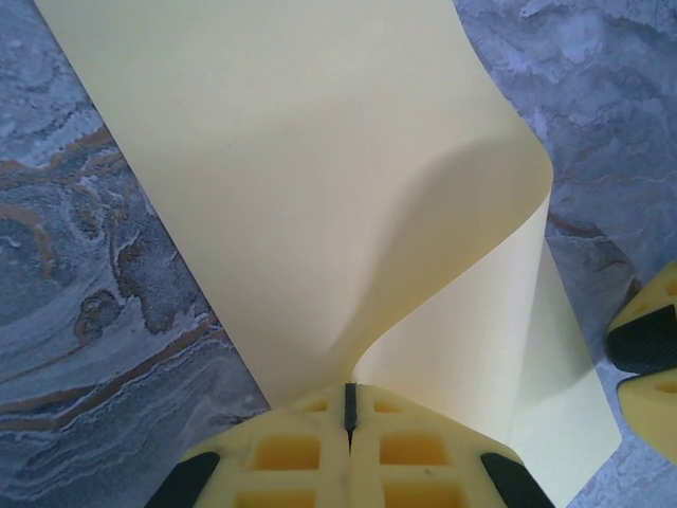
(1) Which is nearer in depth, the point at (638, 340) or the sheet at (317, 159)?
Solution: sheet at (317, 159)
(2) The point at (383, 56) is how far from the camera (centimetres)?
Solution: 10.5
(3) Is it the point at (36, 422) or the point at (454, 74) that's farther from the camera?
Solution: point at (454, 74)
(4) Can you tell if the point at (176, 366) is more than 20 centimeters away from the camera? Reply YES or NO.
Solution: NO.
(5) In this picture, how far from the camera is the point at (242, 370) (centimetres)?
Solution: 9.1
